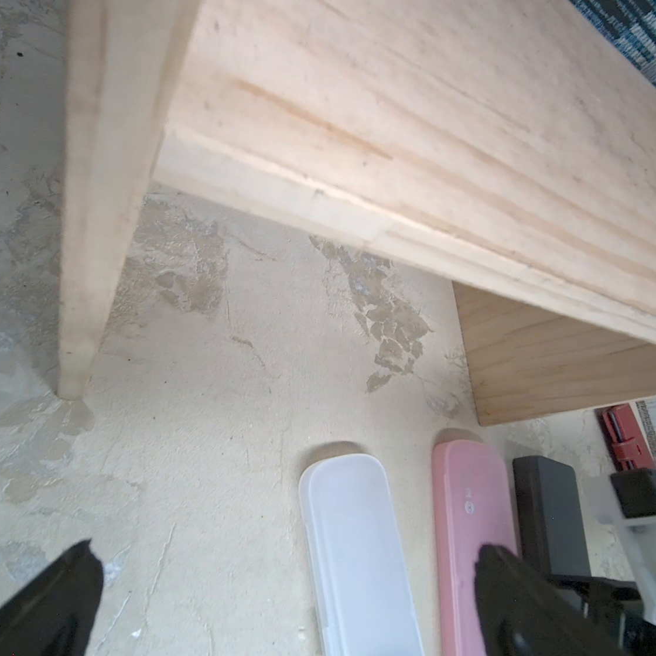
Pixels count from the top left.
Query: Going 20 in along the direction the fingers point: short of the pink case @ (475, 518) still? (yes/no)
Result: No
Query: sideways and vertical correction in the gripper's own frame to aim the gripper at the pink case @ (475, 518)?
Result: 6.5 in right and 8.0 in down
